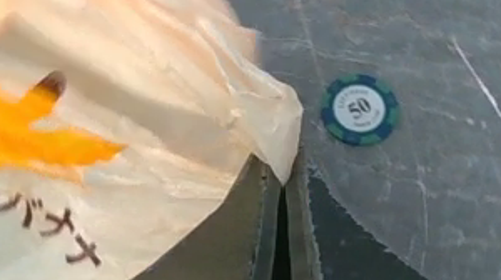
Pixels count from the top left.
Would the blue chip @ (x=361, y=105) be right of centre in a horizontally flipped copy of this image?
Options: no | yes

no

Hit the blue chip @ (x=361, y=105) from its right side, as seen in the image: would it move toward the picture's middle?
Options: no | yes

yes

